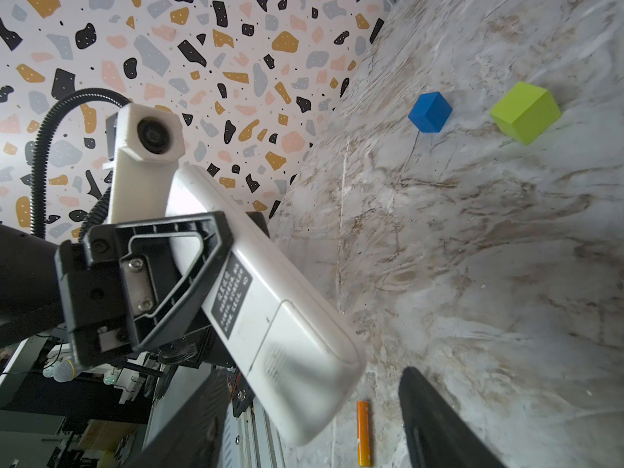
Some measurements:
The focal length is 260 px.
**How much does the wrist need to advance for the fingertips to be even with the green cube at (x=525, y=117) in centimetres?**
Roughly 15.6 centimetres.

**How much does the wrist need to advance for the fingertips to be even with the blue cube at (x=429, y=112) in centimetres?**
Roughly 25.9 centimetres.

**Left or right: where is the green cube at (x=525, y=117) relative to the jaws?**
Easy: right.

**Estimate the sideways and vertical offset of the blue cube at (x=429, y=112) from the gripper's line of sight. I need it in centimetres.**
You'd go 13.4 centimetres right and 6.6 centimetres up.

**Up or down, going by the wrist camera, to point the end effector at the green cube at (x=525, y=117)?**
Needs to go up.

